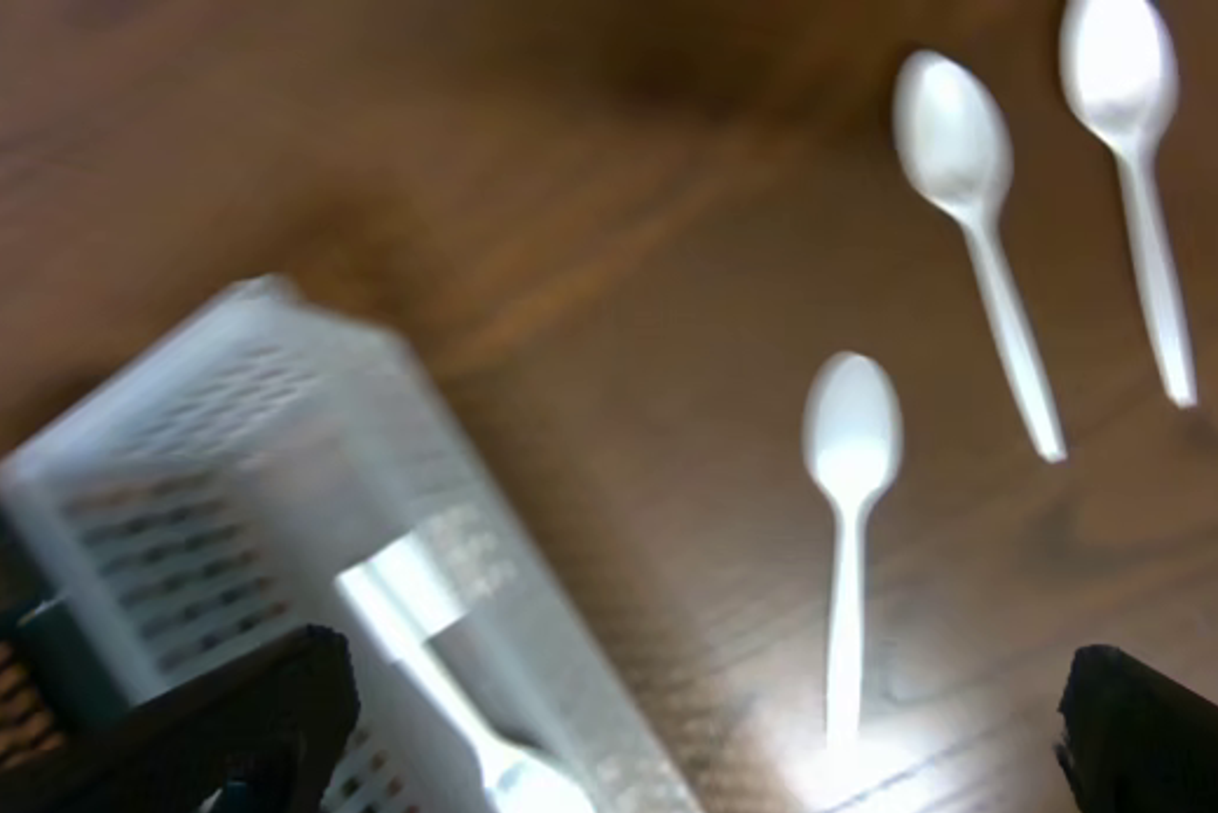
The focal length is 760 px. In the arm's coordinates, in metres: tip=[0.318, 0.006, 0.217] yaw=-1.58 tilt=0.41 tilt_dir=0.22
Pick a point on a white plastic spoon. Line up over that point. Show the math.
White plastic spoon: pixel (853, 418)
Going straight down, the gripper lands at: (758, 484)
Error right in the image ~ 0.040 m
Error up in the image ~ 0.028 m
Image right, in the arm's axes = (cos(yaw), sin(yaw)) = (cos(-1.58), sin(-1.58)) = (-0.009, -1.000)
Image up, in the arm's axes = (-sin(yaw), cos(yaw)) = (1.000, -0.009)
Move = error right * image right + error up * image up = 0.040 * (-0.009, -1.000) + 0.028 * (1.000, -0.009) = (0.028, -0.040) m
Goal = tip + move = (0.318, 0.006) + (0.028, -0.040) = (0.346, -0.034) m
Distance to move = sqrt(0.028**2 + (-0.040)**2) = 0.049 m
Lined up before moving (within 0.02 m)? 0.049 >= 0.02, so no
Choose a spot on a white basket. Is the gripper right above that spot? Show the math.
White basket: pixel (265, 453)
Going straight down, the gripper lands at: (758, 484)
Error right in the image ~ -0.223 m
Error up in the image ~ 0.011 m
Image right, in the arm's axes = (cos(yaw), sin(yaw)) = (cos(-1.58), sin(-1.58)) = (-0.009, -1.000)
Image up, in the arm's axes = (-sin(yaw), cos(yaw)) = (1.000, -0.009)
Move = error right * image right + error up * image up = -0.223 * (-0.009, -1.000) + 0.011 * (1.000, -0.009) = (0.013, 0.223) m
Goal = tip + move = (0.318, 0.006) + (0.013, 0.223) = (0.331, 0.229) m
Distance to move = sqrt(0.013**2 + 0.223**2) = 0.223 m
Lined up (within 0.02 m)? 0.223 >= 0.02, so no
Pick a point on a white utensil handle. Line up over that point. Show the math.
White utensil handle: pixel (1139, 186)
Going straight down, the gripper lands at: (758, 484)
Error right in the image ~ 0.151 m
Error up in the image ~ 0.122 m
Image right, in the arm's axes = (cos(yaw), sin(yaw)) = (cos(-1.58), sin(-1.58)) = (-0.009, -1.000)
Image up, in the arm's axes = (-sin(yaw), cos(yaw)) = (1.000, -0.009)
Move = error right * image right + error up * image up = 0.151 * (-0.009, -1.000) + 0.122 * (1.000, -0.009) = (0.121, -0.152) m
Goal = tip + move = (0.318, 0.006) + (0.121, -0.152) = (0.439, -0.146) m
Distance to move = sqrt(0.121**2 + (-0.152)**2) = 0.194 m
Lined up before moving (within 0.02 m)? 0.194 >= 0.02, so no
